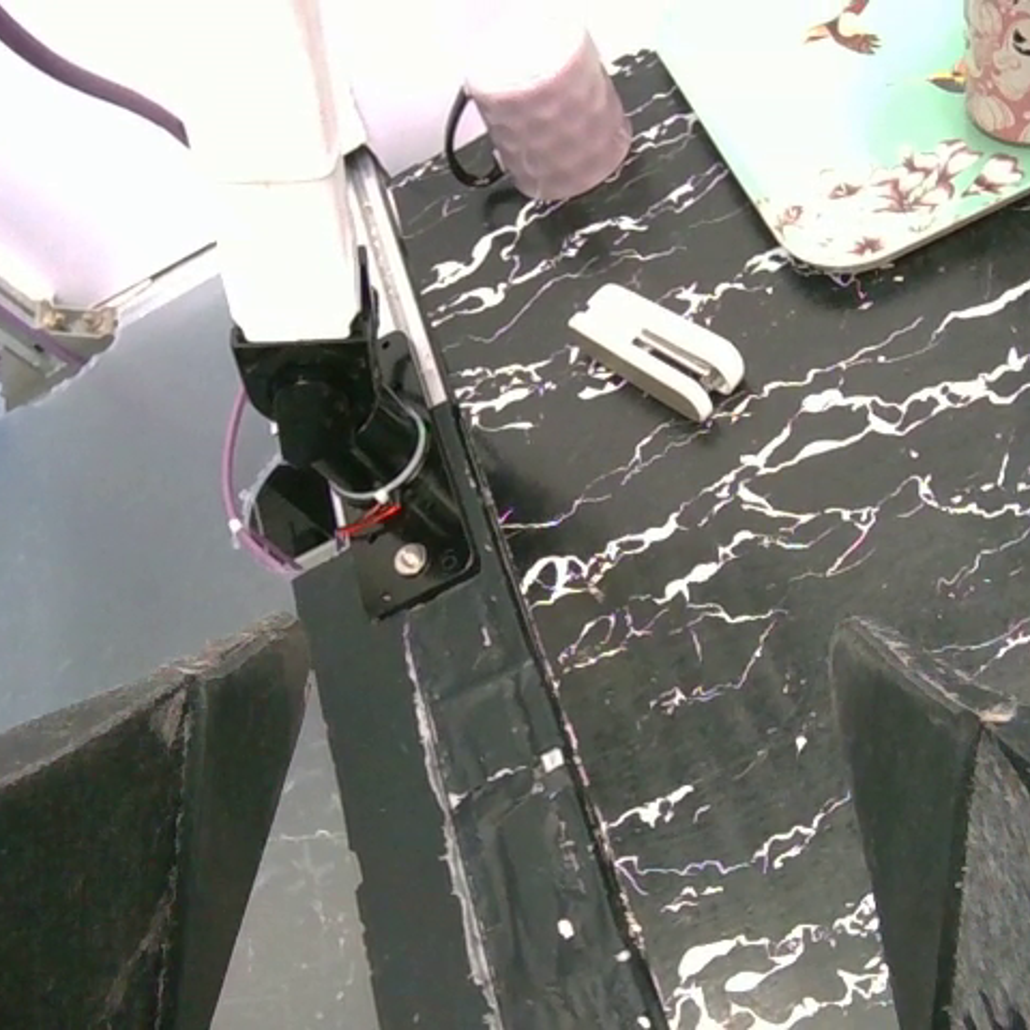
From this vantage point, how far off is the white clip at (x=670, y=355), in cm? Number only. 50.5
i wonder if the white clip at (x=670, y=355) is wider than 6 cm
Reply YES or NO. NO
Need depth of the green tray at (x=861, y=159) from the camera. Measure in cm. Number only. 54.7
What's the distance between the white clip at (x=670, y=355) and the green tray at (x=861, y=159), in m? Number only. 0.174
